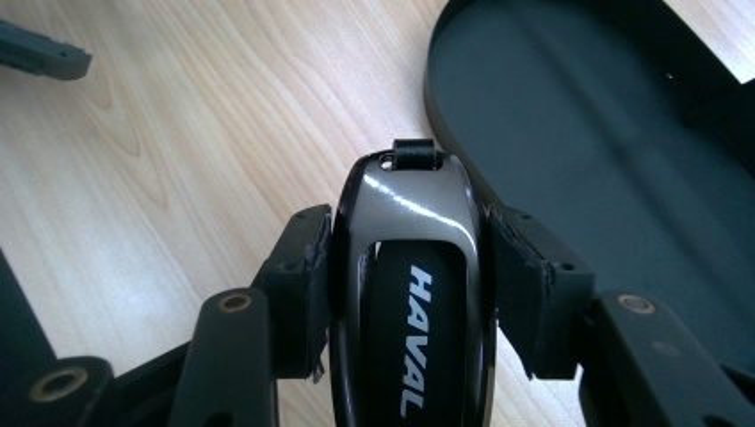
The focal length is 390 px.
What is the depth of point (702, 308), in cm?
22.9
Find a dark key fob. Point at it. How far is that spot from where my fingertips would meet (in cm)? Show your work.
Where the fingertips would meet: at (407, 235), depth ≈ 11.2 cm
Dark key fob: at (412, 328), depth ≈ 8.0 cm
Forward = object depth − fingertip depth = 8.0 − 11.2 = -3.2 cm
Right of the fingertips ≈ -0.1 cm
Down from the fingertips ≈ 1.7 cm
Distance = √(forward² + right² + down²) = √((-3.2)² + (-0.1)² + 1.7²) = 3.6 cm
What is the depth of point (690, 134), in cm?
24.6
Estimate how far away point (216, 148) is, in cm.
24.9
